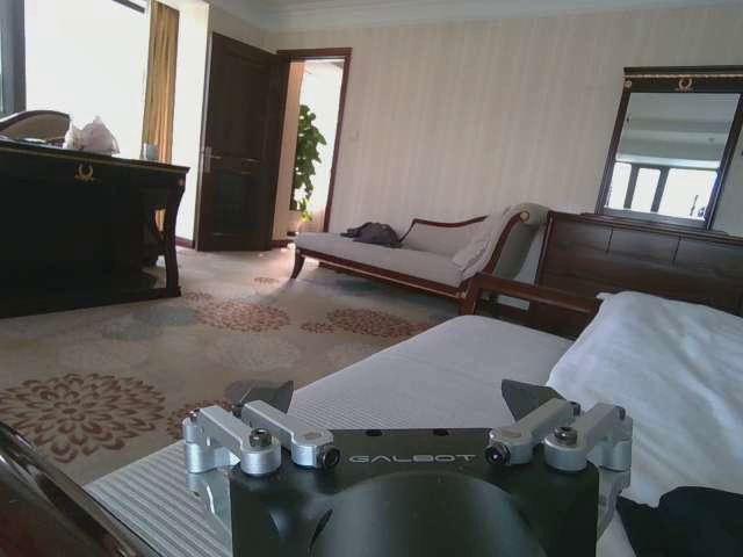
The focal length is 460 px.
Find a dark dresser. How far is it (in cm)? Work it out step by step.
Location: (84, 244)
Opposite edges: (94, 153), (94, 305)
Span in the image = 305 - 153 = 152 px
Real span: about 80.2 cm
Distance from the camera = focal length * real span / span in the image = 460 * 80.2 / 152 = 242.7 cm
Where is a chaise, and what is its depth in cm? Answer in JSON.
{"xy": [439, 255], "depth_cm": 357.0}
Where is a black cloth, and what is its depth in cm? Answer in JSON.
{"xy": [373, 232], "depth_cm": 388.3}
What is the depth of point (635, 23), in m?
3.089
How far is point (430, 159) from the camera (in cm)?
394.3
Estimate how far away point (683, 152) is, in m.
2.986
